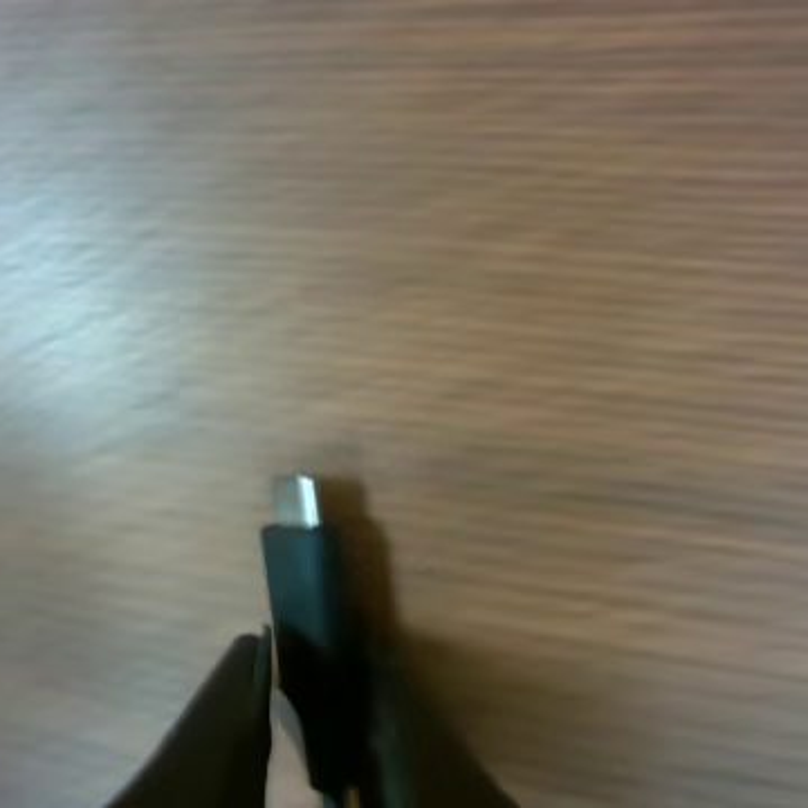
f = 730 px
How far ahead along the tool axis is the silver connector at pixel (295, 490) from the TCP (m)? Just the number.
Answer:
0.013
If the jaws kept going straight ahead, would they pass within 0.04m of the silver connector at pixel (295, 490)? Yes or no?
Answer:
yes
